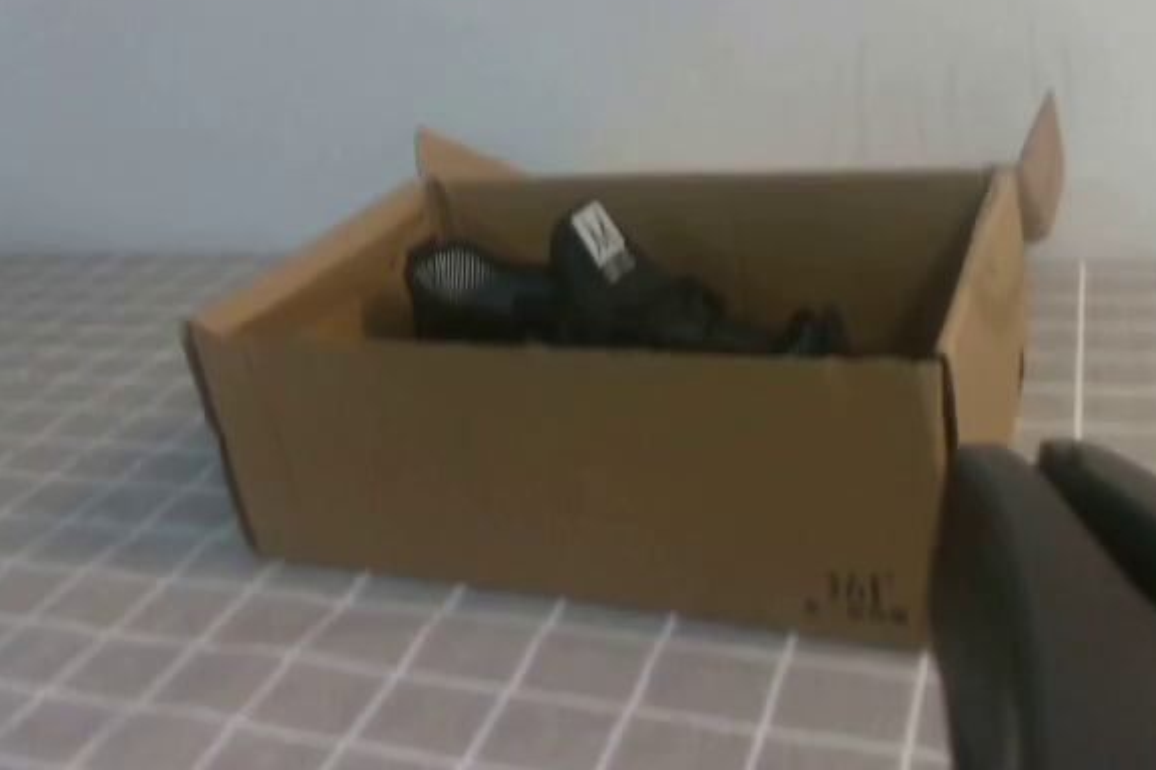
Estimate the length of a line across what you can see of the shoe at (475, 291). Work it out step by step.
True size ~ 7.6 cm
Edge pixels: (408, 291), (554, 291)
Size in the image = 554 - 408 = 146 px
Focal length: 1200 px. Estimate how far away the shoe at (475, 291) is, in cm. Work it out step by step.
Depth = focal length * true size / size in the image = 1200 * 7.6 / 146 = 62.5 cm
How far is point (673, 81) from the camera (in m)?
0.800
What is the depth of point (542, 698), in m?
0.448
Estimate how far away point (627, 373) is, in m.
0.433
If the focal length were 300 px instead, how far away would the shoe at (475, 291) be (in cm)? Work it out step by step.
Depth = focal length * true size / size in the image = 300 * 7.6 / 146 = 15.6 cm
